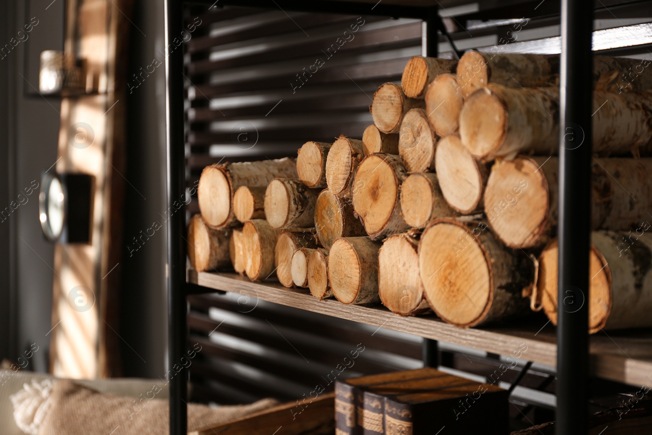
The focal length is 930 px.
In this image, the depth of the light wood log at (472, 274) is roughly 80.4 cm.
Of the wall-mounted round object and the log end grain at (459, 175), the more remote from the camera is the wall-mounted round object.
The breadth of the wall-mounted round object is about 15.6 cm.
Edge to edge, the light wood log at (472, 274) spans 11.2 cm.
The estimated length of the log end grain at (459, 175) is 7.2 cm.
